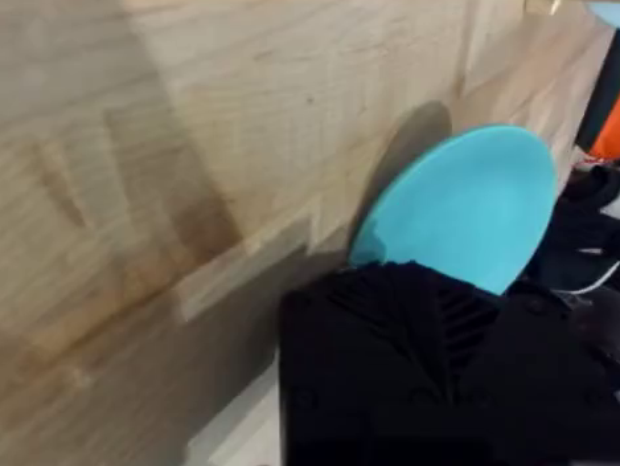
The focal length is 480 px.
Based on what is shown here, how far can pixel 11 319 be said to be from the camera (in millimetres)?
82

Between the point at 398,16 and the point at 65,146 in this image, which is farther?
the point at 398,16

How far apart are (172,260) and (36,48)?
0.181ft

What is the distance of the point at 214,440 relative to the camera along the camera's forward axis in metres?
0.16

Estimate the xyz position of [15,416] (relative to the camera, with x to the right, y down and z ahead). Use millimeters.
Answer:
(-58, 36, 90)

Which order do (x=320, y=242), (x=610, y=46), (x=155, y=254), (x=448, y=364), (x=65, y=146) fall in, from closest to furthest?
(x=65, y=146)
(x=155, y=254)
(x=448, y=364)
(x=320, y=242)
(x=610, y=46)

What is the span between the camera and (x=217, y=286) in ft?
0.43

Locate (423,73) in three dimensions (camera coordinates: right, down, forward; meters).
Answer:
(0.045, -0.064, 0.198)

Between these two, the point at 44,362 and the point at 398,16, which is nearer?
the point at 44,362

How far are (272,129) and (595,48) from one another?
600 mm

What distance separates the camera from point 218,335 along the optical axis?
0.462 ft

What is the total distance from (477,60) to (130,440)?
0.755 ft

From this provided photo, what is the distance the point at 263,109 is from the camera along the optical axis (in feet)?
0.40

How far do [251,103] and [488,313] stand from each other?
102mm

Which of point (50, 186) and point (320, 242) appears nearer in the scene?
point (50, 186)

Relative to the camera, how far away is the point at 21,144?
0.242ft

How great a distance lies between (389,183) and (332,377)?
3.28 inches

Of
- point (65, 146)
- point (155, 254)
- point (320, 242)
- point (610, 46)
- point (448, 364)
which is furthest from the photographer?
point (610, 46)

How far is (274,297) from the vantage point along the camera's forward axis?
160 mm

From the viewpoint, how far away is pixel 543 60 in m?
0.38

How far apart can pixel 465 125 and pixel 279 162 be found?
17.0 centimetres

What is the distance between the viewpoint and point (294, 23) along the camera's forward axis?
0.394 ft

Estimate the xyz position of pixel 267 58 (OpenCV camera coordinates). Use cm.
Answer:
(-1.0, -4.2, 11.6)
